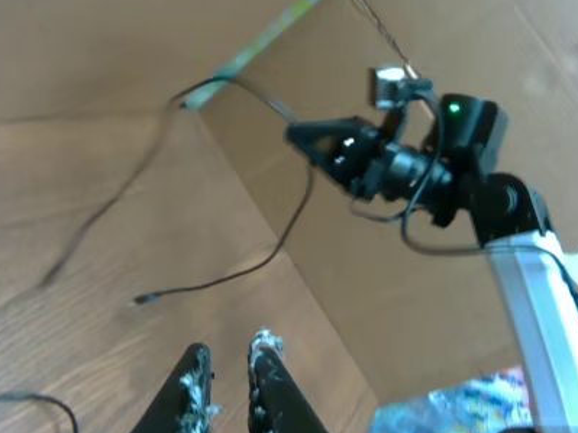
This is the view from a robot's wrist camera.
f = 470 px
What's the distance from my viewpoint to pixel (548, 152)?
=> 33.4 inches
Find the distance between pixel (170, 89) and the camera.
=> 36.8 inches
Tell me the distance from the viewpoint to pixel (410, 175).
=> 19.6 inches
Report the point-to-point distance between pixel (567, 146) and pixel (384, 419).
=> 27.3 inches
